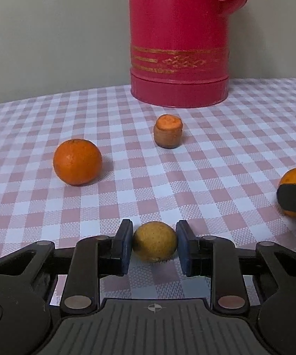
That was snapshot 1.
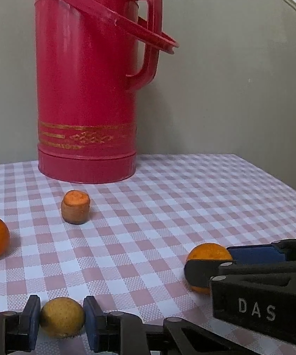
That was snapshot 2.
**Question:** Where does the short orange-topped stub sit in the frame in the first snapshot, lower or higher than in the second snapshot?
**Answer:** Higher.

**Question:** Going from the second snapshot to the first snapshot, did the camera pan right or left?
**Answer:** Left.

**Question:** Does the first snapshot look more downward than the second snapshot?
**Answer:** Yes.

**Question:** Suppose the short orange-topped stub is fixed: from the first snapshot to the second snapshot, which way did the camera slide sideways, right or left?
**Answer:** Right.

